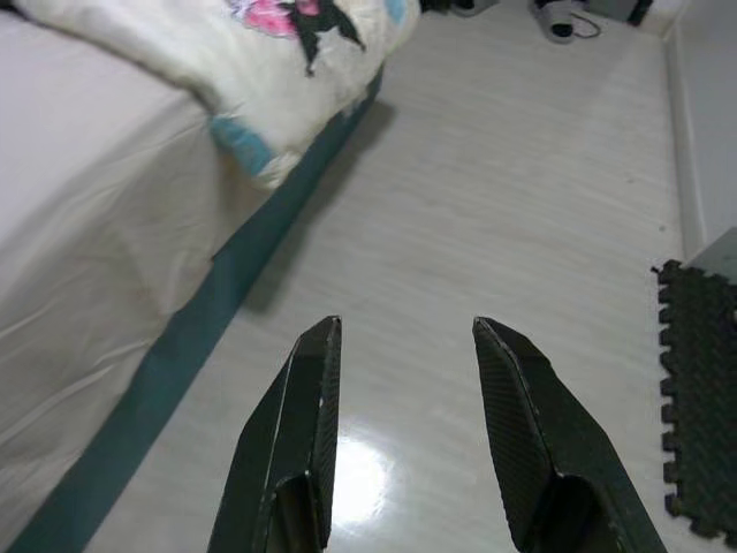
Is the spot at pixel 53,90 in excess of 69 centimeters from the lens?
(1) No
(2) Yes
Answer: (1)
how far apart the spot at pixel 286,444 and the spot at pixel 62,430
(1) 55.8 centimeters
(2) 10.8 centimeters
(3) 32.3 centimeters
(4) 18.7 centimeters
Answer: (1)
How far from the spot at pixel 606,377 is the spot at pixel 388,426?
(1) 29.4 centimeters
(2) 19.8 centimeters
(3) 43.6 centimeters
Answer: (3)
